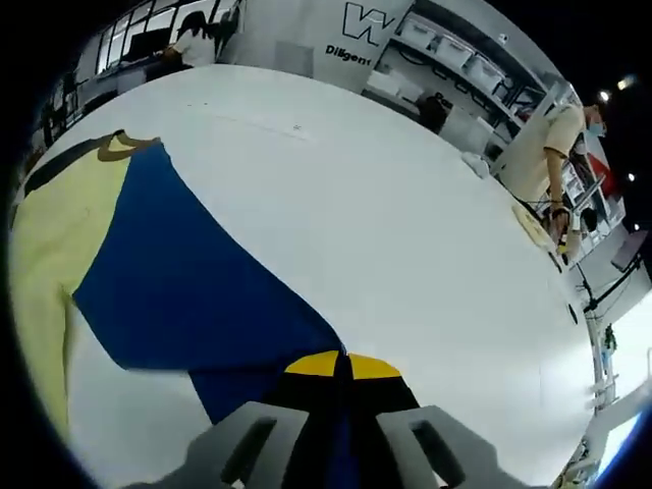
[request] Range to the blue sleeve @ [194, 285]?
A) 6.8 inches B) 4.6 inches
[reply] B
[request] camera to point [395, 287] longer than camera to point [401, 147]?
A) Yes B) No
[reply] B
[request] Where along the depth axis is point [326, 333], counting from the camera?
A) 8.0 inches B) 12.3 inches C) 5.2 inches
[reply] C
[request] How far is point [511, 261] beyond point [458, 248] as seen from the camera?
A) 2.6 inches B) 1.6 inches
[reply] A
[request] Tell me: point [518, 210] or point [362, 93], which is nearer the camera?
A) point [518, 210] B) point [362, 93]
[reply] A
